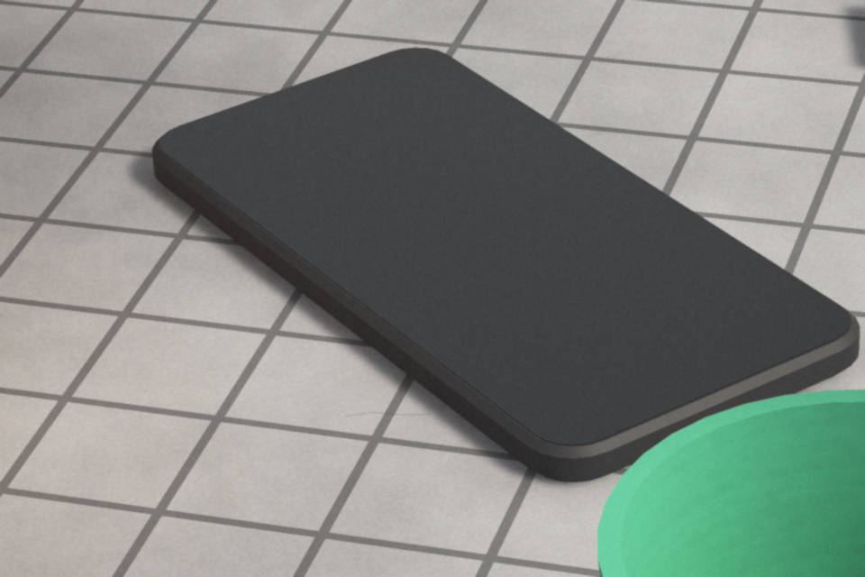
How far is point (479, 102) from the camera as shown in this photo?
0.735 metres

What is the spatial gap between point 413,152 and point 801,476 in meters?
0.284

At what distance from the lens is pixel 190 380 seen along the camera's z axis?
659 millimetres

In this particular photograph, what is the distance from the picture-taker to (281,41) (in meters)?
0.783

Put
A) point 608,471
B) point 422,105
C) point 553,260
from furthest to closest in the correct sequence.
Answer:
point 422,105, point 553,260, point 608,471

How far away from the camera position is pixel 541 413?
0.627m

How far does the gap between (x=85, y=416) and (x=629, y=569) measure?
0.809ft

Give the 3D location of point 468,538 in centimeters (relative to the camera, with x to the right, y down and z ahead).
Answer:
(0.7, 4.6, 60.8)

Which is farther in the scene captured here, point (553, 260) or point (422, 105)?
point (422, 105)

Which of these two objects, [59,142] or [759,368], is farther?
[59,142]

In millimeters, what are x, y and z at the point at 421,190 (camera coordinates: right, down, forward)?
(-2, -21, 703)

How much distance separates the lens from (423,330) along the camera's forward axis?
2.148 ft

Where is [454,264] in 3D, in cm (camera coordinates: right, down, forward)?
(0.5, -0.5, 67.6)

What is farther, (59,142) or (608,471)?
(59,142)

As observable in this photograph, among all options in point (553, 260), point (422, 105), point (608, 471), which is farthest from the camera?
point (422, 105)

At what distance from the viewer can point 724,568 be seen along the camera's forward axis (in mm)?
444

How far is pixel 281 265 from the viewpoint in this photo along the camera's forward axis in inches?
27.01

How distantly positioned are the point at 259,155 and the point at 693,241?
0.333 ft

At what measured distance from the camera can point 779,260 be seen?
27.04 inches

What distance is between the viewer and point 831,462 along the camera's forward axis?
443mm

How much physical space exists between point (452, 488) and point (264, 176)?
11.6cm

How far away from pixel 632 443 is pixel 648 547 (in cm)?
19.2
